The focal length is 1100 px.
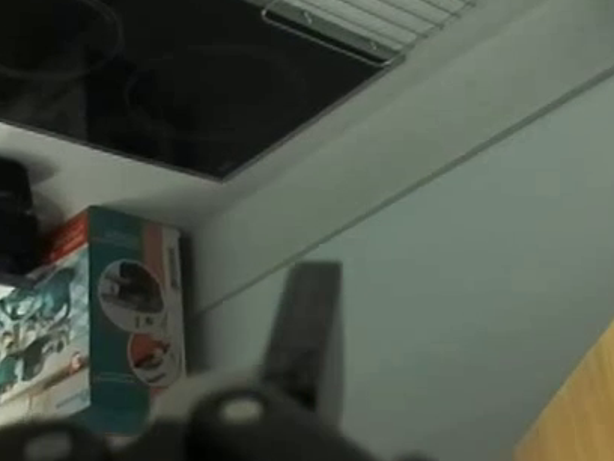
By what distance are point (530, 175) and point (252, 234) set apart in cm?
41.0

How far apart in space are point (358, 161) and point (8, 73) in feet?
1.244

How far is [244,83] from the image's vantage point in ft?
3.652

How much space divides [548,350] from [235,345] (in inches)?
17.63

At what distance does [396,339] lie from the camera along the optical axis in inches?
45.00

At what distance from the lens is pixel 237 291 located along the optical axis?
4.405 ft

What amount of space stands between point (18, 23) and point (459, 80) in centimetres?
42.8

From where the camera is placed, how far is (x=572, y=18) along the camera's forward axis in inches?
40.38

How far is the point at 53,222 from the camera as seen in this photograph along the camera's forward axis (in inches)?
52.88

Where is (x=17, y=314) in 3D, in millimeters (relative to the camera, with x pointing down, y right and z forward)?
(98, -342, 1371)

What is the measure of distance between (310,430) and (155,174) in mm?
1169

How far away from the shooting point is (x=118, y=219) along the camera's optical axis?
1.341 meters

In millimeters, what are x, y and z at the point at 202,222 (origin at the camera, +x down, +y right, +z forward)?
(-12, -128, 1394)

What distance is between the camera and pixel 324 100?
115.8 cm

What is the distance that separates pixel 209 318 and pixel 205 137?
0.264 metres

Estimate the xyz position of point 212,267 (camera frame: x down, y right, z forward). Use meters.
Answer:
(0.044, -0.113, 1.383)

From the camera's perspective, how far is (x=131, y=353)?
1.282 m

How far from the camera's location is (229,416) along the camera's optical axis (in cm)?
11.6
